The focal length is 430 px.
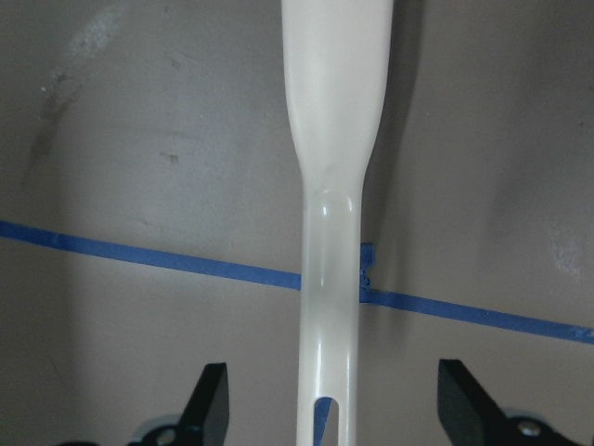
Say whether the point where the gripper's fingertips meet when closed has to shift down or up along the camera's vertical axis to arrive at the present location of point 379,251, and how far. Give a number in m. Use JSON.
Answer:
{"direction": "up", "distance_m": 0.043}

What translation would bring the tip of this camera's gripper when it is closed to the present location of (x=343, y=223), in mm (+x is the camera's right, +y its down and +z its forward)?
(6, -58, 13)

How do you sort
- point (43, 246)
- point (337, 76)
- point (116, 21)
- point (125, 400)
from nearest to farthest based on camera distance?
point (337, 76), point (116, 21), point (43, 246), point (125, 400)

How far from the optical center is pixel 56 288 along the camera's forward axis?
0.843 feet

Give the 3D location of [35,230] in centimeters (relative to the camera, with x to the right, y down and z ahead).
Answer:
(-15.0, 0.4, 24.6)

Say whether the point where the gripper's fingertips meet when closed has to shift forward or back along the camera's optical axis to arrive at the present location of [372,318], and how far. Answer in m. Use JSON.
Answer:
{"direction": "forward", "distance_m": 0.089}

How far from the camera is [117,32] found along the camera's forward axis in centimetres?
21.1

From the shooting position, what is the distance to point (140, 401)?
27.7 cm

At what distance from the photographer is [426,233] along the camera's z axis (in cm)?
23.3

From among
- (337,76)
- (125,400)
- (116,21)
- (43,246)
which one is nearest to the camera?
(337,76)

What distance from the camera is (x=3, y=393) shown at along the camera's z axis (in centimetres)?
28.2

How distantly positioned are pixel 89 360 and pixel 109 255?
75 mm

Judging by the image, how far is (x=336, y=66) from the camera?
16.0 centimetres

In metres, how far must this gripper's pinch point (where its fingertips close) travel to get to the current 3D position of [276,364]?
0.108

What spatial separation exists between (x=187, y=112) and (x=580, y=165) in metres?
0.202

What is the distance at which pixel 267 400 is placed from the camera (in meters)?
0.269

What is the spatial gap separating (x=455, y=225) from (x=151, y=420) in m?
0.222

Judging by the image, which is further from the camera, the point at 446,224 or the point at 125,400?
the point at 125,400

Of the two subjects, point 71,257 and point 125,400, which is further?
point 125,400

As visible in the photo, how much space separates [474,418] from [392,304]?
5.02 inches

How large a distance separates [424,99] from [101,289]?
0.685 feet

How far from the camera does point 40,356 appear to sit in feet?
0.891

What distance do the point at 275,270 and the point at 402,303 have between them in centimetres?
7.4

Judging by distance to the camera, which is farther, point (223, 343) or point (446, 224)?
point (223, 343)

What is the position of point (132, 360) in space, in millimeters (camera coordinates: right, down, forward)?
(-103, 84, 268)

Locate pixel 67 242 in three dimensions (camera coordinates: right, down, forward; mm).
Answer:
(-133, 11, 248)

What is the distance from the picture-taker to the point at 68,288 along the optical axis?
25.6cm
